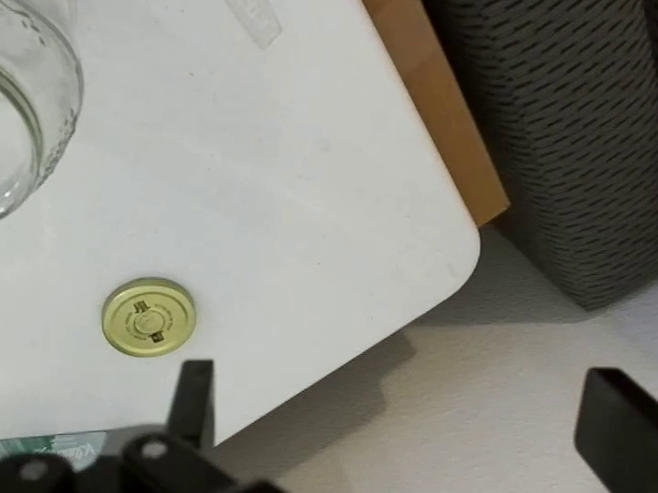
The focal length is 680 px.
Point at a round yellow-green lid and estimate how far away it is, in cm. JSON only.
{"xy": [149, 313], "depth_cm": 47.4}
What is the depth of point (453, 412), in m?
0.763
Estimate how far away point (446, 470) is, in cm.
74.9
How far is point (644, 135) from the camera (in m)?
0.565
